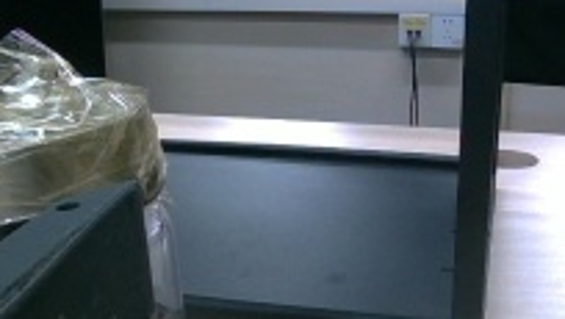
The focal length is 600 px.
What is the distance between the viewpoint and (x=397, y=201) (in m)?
0.396

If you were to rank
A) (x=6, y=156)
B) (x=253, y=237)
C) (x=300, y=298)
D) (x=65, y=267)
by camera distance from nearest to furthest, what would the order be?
1. (x=65, y=267)
2. (x=6, y=156)
3. (x=300, y=298)
4. (x=253, y=237)

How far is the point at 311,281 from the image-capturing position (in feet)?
0.980

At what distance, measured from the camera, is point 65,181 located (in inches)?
5.44

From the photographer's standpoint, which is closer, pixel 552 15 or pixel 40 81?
pixel 40 81

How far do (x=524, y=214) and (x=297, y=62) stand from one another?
1422mm

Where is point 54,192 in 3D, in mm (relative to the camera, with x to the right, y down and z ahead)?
(-48, 7, 137)

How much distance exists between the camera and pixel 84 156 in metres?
0.140

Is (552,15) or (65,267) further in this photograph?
(552,15)

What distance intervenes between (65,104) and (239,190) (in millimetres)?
282

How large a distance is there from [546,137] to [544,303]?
12.85 inches

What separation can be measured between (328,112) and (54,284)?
172.7 centimetres

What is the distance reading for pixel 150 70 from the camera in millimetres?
1961

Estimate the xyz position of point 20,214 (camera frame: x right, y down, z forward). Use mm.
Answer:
(-53, 12, 135)

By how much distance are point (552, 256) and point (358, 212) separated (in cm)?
12.1

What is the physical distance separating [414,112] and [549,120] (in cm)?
37.5

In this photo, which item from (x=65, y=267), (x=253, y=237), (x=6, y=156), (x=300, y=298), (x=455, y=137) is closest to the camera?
(x=65, y=267)

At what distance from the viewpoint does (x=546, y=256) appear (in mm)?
341

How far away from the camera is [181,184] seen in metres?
0.435

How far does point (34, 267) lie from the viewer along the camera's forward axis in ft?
0.239

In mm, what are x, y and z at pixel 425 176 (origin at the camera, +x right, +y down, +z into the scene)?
(105, 12, 435)

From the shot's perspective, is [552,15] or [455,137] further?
[552,15]

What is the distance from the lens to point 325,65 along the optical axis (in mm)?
1754
